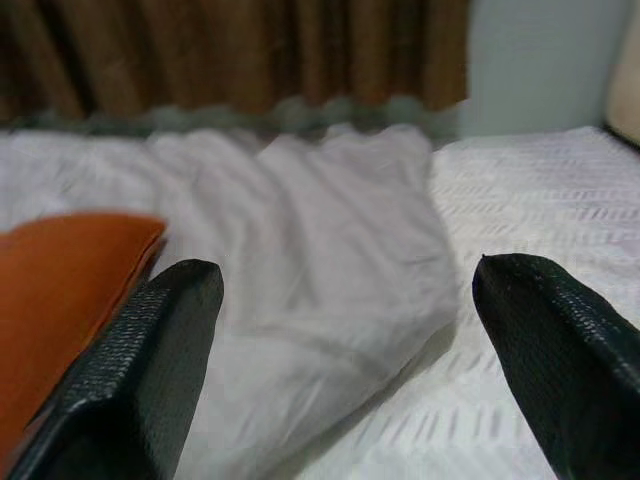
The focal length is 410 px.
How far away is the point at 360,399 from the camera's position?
0.371 meters

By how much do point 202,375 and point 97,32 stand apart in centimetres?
106.6

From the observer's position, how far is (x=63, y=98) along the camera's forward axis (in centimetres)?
98.4

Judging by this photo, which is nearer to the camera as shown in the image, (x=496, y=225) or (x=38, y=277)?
(x=38, y=277)

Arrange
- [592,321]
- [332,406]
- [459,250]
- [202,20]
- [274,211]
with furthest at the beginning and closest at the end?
1. [202,20]
2. [274,211]
3. [459,250]
4. [332,406]
5. [592,321]

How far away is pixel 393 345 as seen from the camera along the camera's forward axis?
0.395 meters

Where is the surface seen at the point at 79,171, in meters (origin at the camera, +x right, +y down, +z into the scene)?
(-0.562, -0.159, 0.929)

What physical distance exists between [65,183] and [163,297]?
0.975 metres

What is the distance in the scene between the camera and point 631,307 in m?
0.471

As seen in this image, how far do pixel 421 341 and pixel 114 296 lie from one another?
0.344 meters

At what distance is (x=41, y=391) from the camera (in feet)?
1.036

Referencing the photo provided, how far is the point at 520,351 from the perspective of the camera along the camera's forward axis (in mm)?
81

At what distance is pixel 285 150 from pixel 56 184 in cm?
50.6

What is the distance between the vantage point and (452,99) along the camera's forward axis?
881mm

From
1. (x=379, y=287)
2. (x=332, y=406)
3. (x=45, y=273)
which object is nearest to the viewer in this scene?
(x=332, y=406)

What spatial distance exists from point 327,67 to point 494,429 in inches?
30.78

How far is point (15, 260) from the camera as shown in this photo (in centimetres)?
42.5

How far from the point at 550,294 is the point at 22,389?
370mm

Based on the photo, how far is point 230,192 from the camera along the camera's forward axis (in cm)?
80.2

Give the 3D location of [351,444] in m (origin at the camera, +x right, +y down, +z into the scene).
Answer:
(0.027, 0.185, 0.363)

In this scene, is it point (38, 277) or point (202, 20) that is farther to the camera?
point (202, 20)

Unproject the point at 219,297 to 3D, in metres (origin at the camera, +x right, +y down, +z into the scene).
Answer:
(-0.026, 0.014, 0.101)

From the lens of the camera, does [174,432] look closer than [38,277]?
Yes
